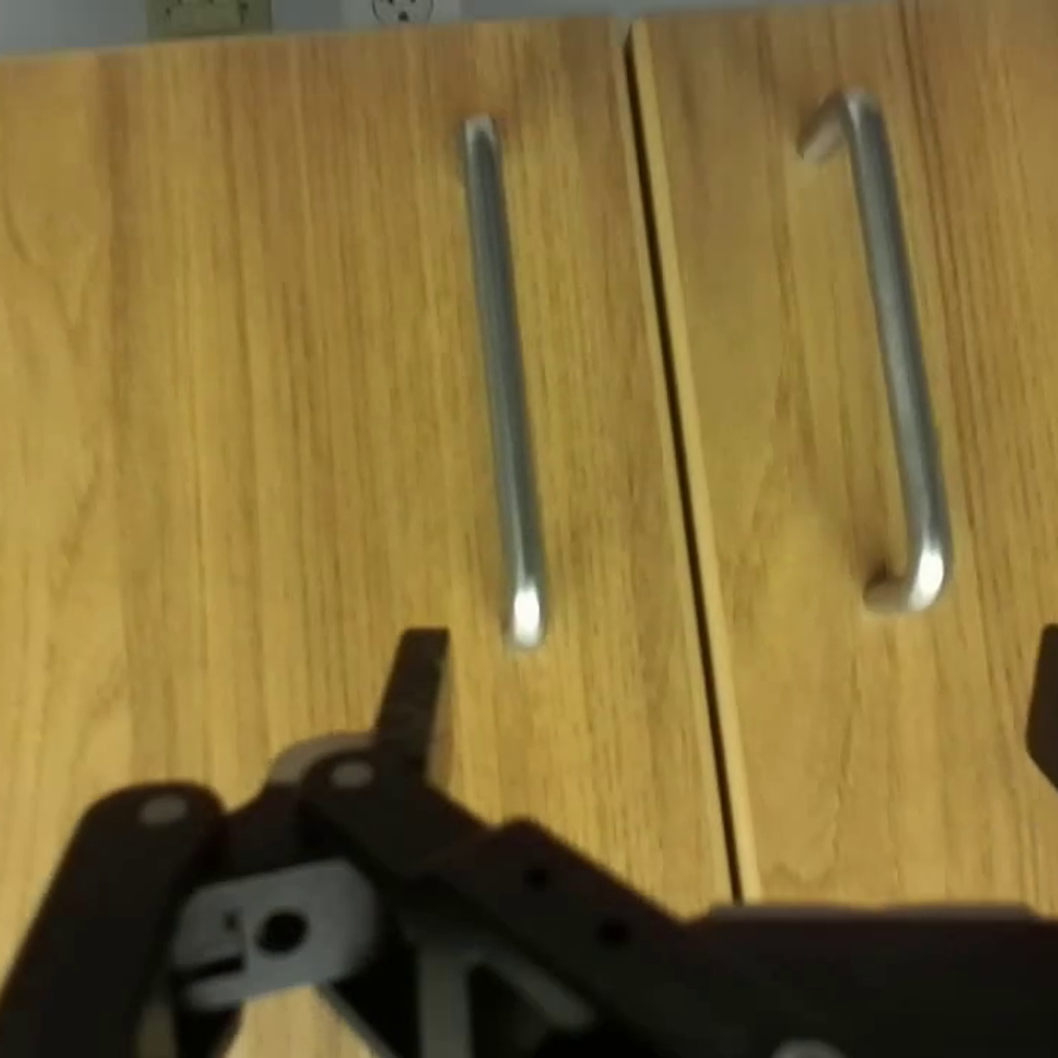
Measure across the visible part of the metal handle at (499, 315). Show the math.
Real size ≈ 10.5 cm
Edges: (482, 117), (530, 648)
Size in pixels = sqrt((530 - 482)^2 + (648 - 117)^2) = 533 px
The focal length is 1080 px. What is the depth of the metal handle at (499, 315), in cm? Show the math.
Depth = focal length * real size / size in pixels = 1080 * 10.5 / 533 = 21.3 cm
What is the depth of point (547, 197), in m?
0.239
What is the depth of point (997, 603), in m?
0.231
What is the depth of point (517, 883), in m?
0.091
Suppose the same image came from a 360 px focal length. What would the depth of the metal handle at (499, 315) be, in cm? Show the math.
Depth = focal length * real size / size in pixels = 360 * 10.5 / 533 = 7.1 cm
